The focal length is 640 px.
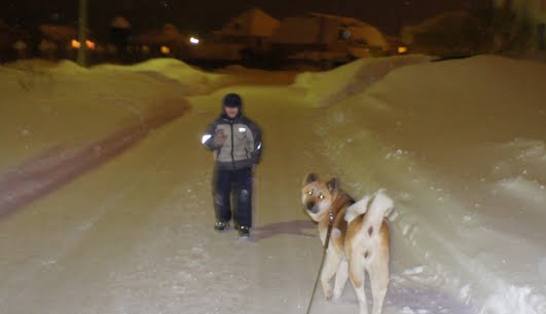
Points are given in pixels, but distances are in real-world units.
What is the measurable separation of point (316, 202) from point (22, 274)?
8.90 ft

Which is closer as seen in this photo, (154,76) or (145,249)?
(145,249)

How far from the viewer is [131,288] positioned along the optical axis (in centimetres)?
558

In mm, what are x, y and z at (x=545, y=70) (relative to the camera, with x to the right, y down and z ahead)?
(8682, -2752, 19832)

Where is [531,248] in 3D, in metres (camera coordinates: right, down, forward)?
(2.32, 0.83, 5.72)

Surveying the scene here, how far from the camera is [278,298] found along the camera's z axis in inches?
215

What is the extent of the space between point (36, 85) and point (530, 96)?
14.7 metres

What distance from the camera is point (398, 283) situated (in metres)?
5.84

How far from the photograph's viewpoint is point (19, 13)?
227 ft

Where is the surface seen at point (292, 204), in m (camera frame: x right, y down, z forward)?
(0.27, 0.64, 8.77)

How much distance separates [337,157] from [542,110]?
550cm

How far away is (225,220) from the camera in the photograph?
24.2 feet

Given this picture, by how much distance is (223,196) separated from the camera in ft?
24.0

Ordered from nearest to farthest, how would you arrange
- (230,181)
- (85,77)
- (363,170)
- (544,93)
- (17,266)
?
(17,266) → (230,181) → (363,170) → (544,93) → (85,77)

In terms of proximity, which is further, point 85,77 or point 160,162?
point 85,77

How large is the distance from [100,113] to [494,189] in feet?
36.6

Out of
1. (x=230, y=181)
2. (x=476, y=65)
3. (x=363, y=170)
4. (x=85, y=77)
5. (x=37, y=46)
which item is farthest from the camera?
(x=37, y=46)

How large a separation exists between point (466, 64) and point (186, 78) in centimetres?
1834

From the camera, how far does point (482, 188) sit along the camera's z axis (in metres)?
8.28

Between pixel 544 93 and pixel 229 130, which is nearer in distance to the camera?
pixel 229 130

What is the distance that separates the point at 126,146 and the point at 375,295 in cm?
990

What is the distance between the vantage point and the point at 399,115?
15901mm

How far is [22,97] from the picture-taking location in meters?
17.5
